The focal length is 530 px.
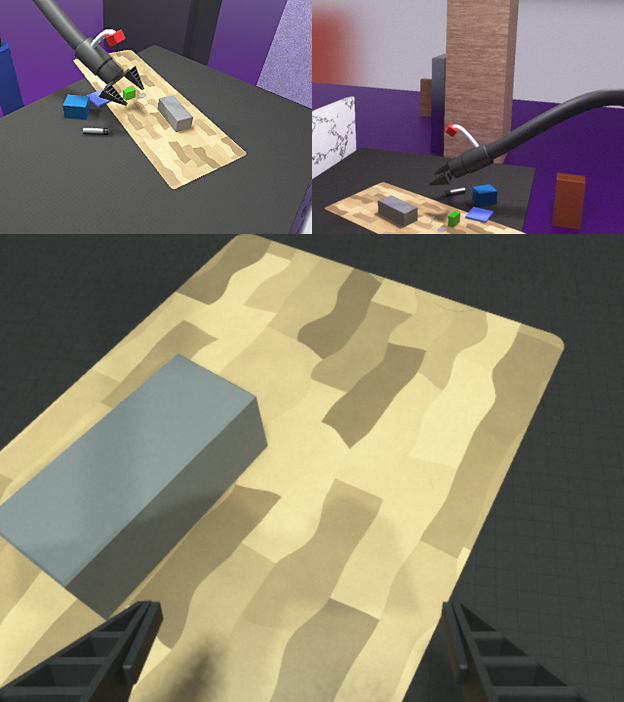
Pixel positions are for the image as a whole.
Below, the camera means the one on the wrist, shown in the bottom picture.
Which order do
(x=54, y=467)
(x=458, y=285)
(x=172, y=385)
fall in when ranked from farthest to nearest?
(x=458, y=285) > (x=172, y=385) > (x=54, y=467)

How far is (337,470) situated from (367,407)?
45mm

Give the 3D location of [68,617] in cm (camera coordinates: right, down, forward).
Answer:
(-10.7, 6.6, 23.8)

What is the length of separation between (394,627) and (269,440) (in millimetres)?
118

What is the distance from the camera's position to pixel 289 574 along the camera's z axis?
0.242 meters

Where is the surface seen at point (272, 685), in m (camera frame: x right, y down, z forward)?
(-0.016, 0.089, 0.216)

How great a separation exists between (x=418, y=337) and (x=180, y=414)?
0.157 metres

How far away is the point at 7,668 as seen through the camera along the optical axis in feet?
0.748

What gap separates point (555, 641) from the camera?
21.9 centimetres

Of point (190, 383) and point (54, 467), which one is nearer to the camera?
point (54, 467)

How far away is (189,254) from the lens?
1.249 ft

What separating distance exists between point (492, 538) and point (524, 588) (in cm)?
2.7

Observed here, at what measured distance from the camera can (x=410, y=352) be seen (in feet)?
1.027

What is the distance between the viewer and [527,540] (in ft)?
0.801

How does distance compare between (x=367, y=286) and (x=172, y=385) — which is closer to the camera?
(x=172, y=385)

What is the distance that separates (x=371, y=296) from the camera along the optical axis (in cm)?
34.3

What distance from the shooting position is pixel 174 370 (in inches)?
10.15
